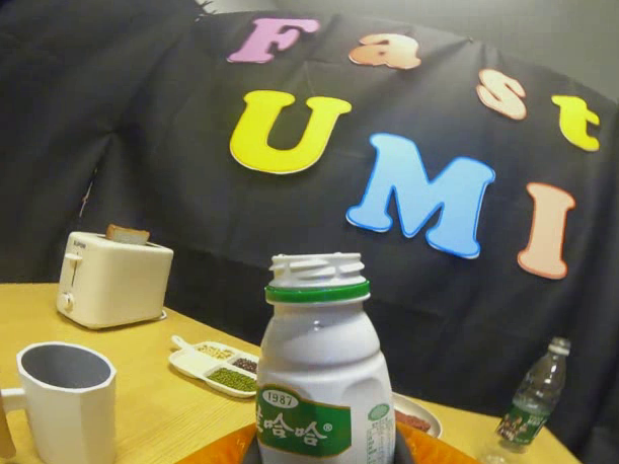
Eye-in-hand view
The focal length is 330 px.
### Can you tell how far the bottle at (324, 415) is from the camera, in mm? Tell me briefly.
The camera is separated from the bottle at (324, 415) by 88 mm.

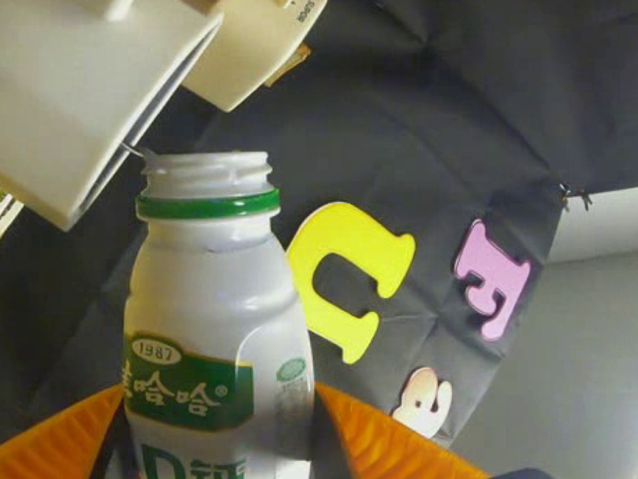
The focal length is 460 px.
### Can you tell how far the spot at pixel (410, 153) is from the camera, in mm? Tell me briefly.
The camera is separated from the spot at pixel (410, 153) by 1133 mm.

